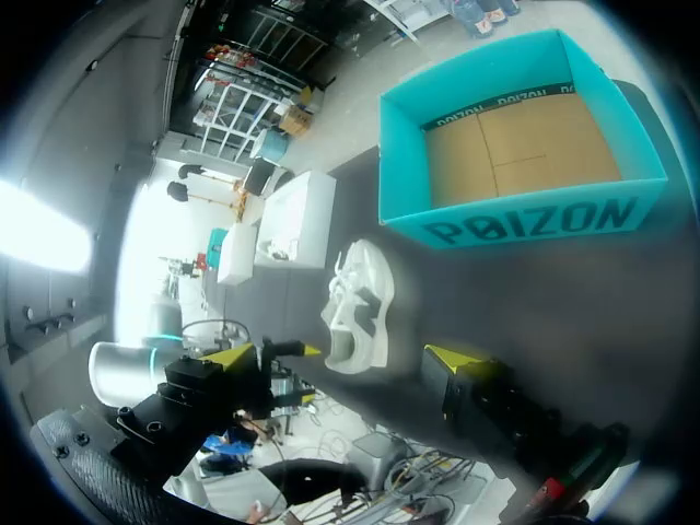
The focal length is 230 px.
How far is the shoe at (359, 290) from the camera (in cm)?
47.5
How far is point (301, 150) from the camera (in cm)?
296.1
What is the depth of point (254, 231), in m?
1.287
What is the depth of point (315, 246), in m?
0.653
